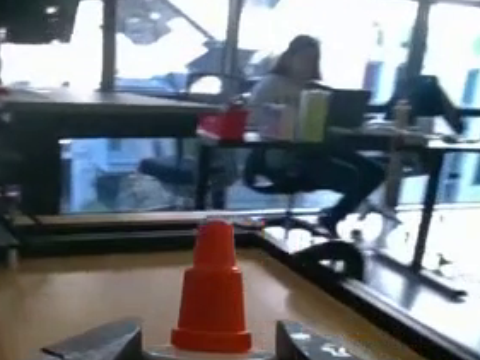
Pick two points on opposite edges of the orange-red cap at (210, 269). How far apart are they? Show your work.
Physical span ≈ 2.5 cm
Endpoints: (210, 222), (210, 352)
Span in the image = 352 - 222 = 130 px
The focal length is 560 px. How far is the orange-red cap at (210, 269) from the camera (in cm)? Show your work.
Distance from the camera = focal length * physical span / span in the image = 560 * 2.5 / 130 = 10.8 cm
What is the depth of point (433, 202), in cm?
322.8
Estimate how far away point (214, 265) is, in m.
0.104
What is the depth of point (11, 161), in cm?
99.7
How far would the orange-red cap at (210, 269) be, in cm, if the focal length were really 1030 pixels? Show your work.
Distance from the camera = focal length * physical span / span in the image = 1030 * 2.5 / 130 = 19.8 cm
